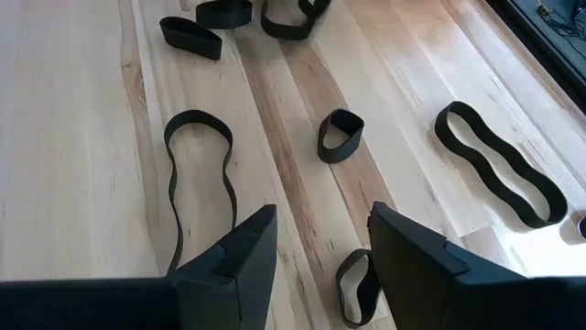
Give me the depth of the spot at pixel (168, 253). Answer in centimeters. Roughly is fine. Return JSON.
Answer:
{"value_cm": 19}
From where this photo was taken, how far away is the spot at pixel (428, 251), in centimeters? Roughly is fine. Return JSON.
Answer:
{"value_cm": 7}
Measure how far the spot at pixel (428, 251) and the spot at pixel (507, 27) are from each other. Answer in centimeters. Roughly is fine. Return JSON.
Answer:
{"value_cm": 51}
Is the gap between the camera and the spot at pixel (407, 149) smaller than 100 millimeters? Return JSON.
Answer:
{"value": false}
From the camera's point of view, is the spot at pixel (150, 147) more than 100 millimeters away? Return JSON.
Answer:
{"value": true}
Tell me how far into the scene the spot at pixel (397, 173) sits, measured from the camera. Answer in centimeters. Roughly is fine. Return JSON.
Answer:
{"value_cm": 26}
